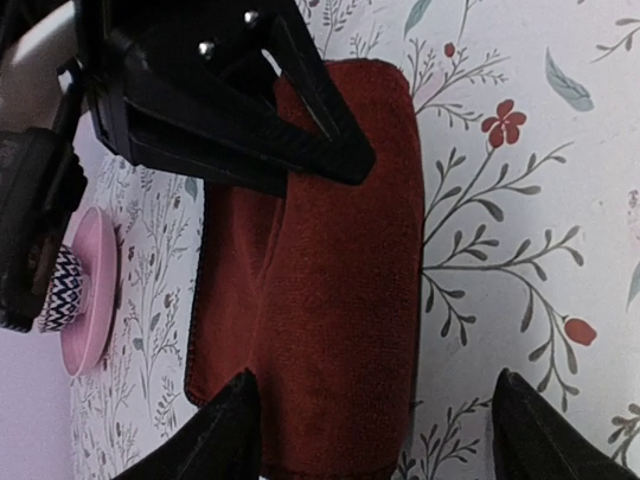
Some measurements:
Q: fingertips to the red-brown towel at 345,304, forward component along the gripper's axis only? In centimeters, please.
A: 2.4cm
